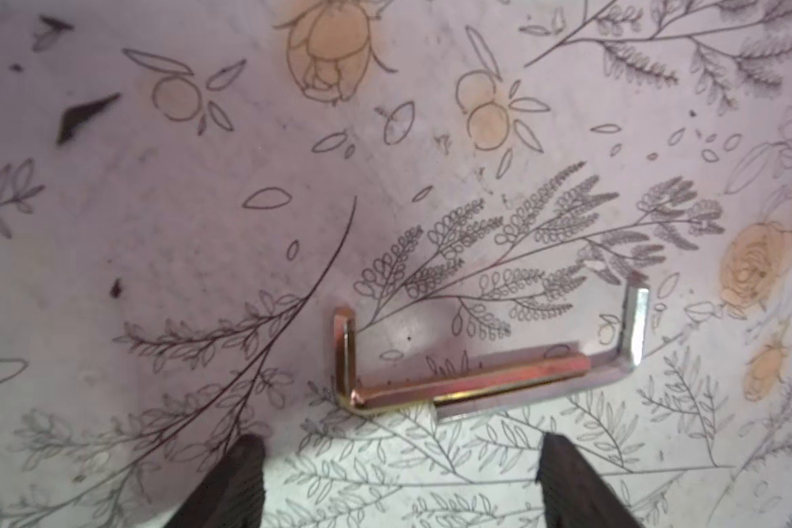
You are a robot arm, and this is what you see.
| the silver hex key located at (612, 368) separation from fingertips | 6.9 centimeters. |
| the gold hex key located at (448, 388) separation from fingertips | 2.1 centimeters. |
